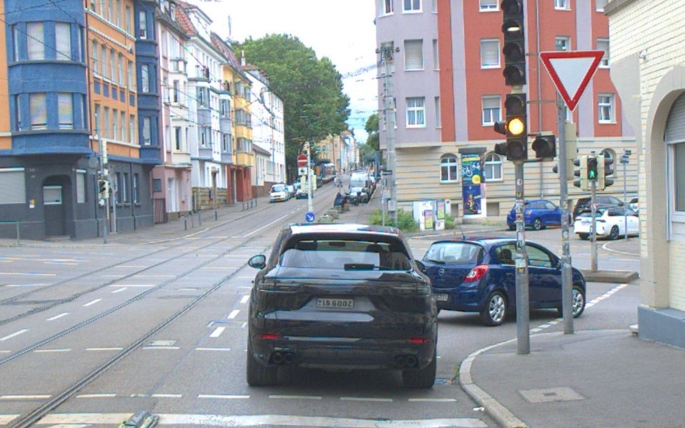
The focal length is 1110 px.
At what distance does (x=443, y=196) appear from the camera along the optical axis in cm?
6827

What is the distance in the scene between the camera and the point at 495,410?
9.96 meters

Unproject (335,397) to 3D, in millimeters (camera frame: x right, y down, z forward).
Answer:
(-62, 1710, 10765)

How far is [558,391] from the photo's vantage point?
10693 millimetres

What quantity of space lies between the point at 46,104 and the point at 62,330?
130 ft

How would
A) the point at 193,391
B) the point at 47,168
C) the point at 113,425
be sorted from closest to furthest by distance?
1. the point at 113,425
2. the point at 193,391
3. the point at 47,168

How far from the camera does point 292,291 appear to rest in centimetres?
1045

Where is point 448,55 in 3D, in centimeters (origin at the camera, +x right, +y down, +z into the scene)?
(650, -925, 6808)

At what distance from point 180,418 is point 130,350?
17.9 feet

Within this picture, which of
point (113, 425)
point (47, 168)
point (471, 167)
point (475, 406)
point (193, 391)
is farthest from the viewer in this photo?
point (471, 167)

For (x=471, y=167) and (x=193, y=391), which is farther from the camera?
(x=471, y=167)

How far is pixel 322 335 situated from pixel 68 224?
48721mm

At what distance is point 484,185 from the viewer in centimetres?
6419

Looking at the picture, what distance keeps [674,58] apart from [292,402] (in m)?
6.60

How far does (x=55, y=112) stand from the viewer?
5499cm

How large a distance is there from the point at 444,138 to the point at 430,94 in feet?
8.79

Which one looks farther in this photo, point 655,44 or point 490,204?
point 490,204

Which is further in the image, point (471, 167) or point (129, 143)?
point (129, 143)

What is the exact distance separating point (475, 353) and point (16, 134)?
44.8 m

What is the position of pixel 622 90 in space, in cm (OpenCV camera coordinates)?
(399, -168, 1584)

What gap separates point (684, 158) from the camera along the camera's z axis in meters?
14.3

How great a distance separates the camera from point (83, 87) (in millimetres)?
56208

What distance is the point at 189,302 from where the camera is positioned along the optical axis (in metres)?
22.3
